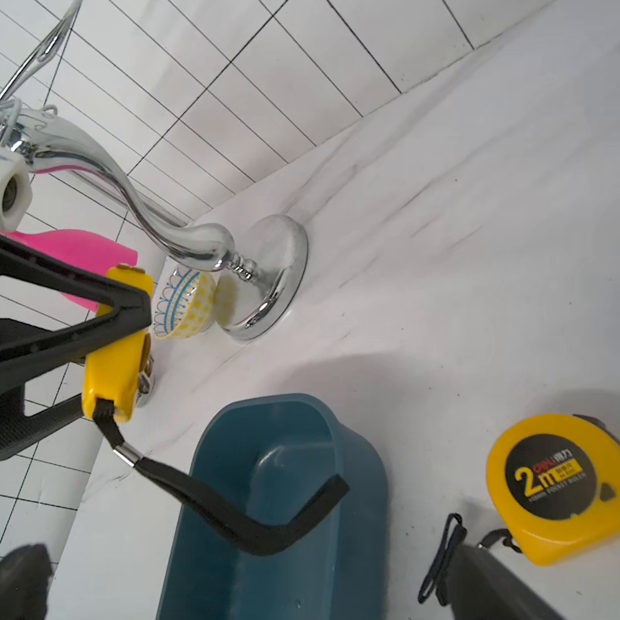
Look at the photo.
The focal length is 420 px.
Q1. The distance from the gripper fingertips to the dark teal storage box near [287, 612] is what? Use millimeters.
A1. roughly 251 millimeters

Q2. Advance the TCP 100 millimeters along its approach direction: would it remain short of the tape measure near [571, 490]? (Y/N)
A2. N

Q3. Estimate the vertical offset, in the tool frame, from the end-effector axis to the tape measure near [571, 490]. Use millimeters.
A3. 53 millimeters down

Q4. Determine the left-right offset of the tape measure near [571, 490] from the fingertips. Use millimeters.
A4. 140 millimeters right

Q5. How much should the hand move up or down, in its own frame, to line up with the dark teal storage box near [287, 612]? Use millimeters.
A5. 217 millimeters down

